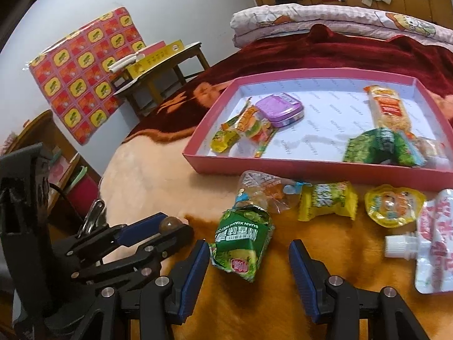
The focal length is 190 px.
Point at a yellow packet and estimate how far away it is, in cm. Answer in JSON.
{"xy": [327, 200], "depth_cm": 12.8}
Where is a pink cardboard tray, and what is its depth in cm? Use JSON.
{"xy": [328, 172], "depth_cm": 13.6}
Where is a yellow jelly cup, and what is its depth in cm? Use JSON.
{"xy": [392, 206], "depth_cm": 10.8}
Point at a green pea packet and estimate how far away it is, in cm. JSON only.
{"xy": [242, 241], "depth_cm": 11.1}
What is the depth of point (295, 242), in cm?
10.8
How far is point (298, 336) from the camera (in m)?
0.098
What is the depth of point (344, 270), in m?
0.114
